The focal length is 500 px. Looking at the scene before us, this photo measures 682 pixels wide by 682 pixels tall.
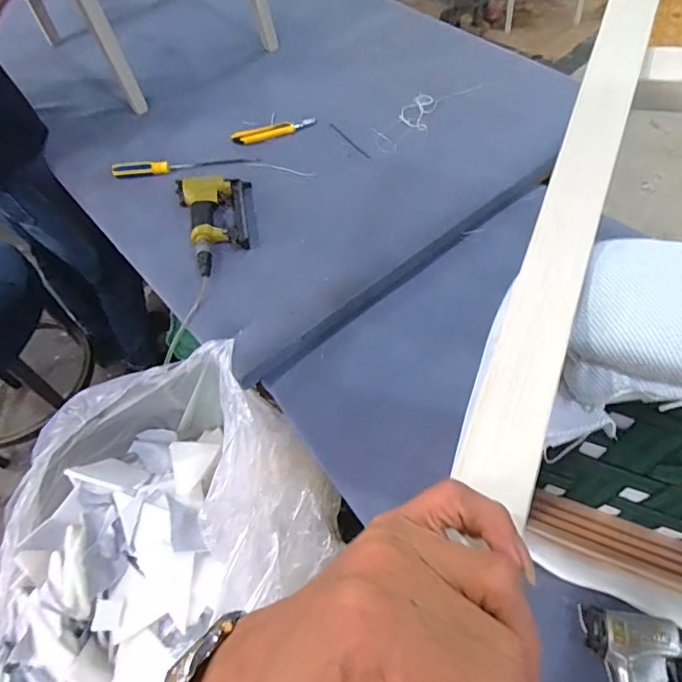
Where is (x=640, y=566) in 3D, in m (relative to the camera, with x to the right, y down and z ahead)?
(0.363, 0.274, 0.586)

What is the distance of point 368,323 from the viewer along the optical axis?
0.835 metres

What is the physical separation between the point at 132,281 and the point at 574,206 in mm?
1385

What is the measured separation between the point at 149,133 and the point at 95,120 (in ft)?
0.561

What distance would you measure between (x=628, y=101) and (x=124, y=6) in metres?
1.613

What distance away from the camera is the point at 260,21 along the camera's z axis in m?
1.297

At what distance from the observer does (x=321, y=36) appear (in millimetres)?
1358

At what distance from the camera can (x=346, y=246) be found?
91.4 centimetres

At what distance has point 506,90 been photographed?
1.088 m

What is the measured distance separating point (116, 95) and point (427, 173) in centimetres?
86.8

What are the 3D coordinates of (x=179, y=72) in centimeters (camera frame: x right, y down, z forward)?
(-39.7, -66.1, 126.5)

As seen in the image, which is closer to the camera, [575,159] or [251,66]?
[575,159]

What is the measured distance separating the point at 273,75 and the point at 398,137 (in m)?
0.422

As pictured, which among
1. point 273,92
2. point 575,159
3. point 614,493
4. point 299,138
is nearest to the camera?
point 575,159

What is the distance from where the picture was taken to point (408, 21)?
1357mm

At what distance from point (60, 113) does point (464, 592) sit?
56.76 inches

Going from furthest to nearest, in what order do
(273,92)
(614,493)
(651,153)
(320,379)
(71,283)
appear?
(651,153)
(71,283)
(273,92)
(320,379)
(614,493)

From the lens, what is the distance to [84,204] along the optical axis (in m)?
1.063

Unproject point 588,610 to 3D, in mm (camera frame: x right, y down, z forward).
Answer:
(299, 324, 584)

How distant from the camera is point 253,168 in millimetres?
1044

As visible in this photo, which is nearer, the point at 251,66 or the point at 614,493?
the point at 614,493

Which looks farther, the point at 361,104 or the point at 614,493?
the point at 361,104

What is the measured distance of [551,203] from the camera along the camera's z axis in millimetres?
315
